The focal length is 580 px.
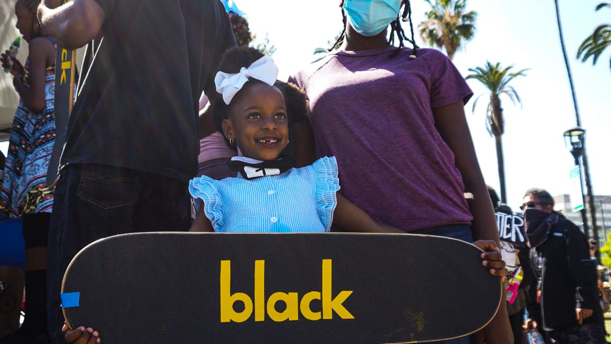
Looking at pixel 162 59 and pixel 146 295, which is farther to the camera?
pixel 162 59

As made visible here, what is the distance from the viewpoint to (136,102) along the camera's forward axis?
1.83 m

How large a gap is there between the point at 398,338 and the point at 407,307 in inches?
3.5

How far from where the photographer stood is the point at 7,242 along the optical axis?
160 inches

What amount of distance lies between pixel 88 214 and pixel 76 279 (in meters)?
0.28

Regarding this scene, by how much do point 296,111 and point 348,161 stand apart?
1.11ft

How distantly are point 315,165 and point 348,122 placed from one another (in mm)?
178

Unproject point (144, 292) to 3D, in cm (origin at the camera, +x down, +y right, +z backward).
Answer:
(32, -42, -150)

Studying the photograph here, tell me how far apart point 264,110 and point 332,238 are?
0.60 meters

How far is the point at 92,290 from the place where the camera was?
57.3 inches

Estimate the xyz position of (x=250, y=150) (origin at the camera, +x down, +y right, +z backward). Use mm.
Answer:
(-75, -194, -2017)

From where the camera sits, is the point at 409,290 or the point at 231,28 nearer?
the point at 409,290

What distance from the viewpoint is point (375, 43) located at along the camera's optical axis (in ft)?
7.06

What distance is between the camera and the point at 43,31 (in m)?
3.17

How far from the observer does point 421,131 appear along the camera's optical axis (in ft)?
5.99

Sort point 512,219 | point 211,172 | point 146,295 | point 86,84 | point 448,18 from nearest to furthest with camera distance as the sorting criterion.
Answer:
point 146,295 → point 86,84 → point 211,172 → point 512,219 → point 448,18

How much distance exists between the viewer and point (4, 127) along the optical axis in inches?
214

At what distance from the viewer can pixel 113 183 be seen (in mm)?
1717

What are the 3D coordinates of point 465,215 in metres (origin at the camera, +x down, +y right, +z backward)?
(0.13, 0.50, -1.83)

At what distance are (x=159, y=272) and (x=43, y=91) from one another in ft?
6.74

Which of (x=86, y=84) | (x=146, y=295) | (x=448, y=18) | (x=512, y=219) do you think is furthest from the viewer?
(x=448, y=18)

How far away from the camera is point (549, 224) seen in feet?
17.3

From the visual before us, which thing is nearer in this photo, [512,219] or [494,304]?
[494,304]
